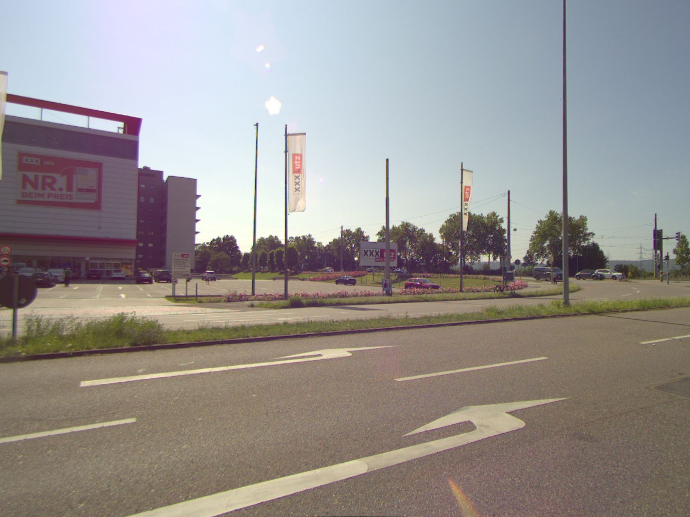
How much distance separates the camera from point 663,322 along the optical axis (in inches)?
432

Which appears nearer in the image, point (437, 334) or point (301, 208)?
point (437, 334)

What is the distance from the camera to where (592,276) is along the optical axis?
5904 cm

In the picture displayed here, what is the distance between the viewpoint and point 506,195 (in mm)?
57845

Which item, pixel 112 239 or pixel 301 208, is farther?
pixel 112 239

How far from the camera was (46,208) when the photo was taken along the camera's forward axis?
71278 millimetres

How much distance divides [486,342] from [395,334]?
1836 millimetres

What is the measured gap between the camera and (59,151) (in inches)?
2846

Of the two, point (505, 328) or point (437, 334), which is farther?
point (505, 328)

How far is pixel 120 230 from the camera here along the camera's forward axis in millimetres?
76259

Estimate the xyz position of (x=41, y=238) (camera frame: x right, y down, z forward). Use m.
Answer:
(-49.52, -3.20, 71.01)

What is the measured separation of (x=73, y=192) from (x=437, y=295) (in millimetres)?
69918

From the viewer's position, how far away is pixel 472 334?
899 cm

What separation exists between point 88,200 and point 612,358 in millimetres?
83422

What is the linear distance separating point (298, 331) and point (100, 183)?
79269 mm

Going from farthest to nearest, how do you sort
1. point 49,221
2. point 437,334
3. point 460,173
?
point 49,221
point 460,173
point 437,334

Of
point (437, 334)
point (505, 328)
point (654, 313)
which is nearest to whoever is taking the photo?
point (437, 334)

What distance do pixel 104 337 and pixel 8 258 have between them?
23.6 m

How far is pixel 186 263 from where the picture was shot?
30253 mm

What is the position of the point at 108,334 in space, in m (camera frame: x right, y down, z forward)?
(-4.15, 1.29, 7.59)

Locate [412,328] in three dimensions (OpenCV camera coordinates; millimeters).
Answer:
(1564, 1552, 9657)

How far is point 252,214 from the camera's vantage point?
3425 cm

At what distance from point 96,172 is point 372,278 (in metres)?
50.9
